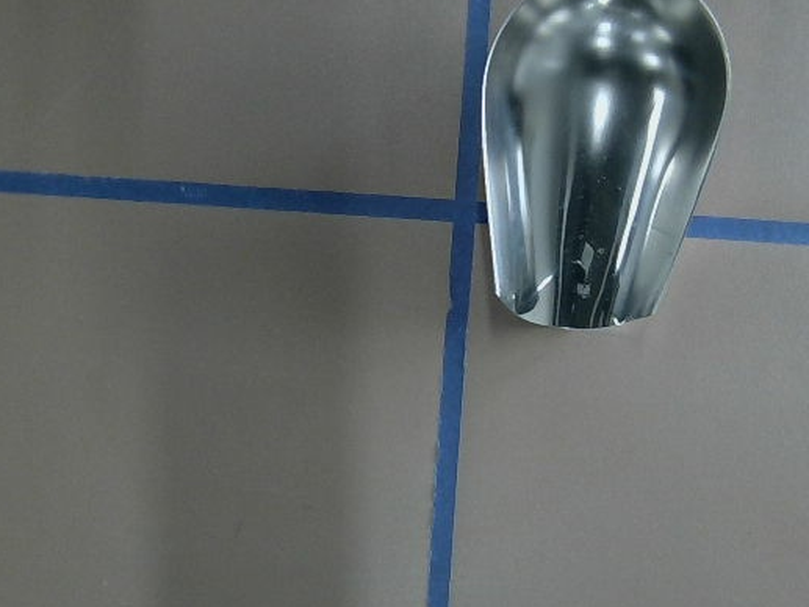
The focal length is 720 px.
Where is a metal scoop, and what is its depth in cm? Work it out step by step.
Location: (606, 85)
Endpoints: (482, 104), (714, 147)
Size in the image = sqrt((714 - 482)^2 + (147 - 104)^2) = 236 px
Physical size: about 9.6 cm
Depth = focal length * physical size / size in the image = 720 * 9.6 / 236 = 29.3 cm
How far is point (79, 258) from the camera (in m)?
0.327
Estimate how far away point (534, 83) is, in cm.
29.5
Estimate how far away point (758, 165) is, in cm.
32.9
